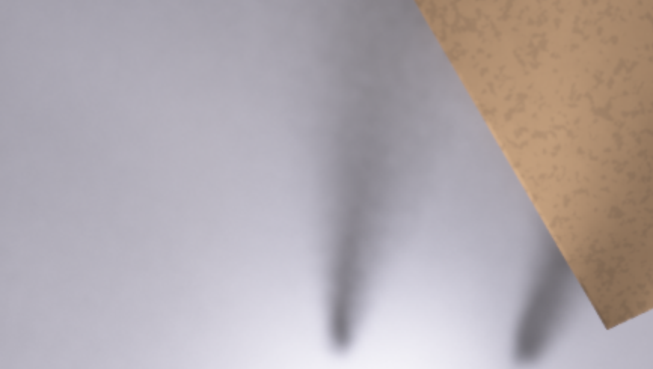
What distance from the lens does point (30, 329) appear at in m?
0.185

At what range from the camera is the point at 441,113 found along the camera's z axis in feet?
0.442

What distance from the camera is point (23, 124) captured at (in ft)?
0.536

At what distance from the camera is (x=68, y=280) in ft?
0.579

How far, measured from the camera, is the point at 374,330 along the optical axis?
0.159 m

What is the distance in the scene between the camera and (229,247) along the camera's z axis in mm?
161

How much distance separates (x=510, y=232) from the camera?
140 millimetres

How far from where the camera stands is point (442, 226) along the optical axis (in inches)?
5.68

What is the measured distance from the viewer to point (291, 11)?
5.34 inches
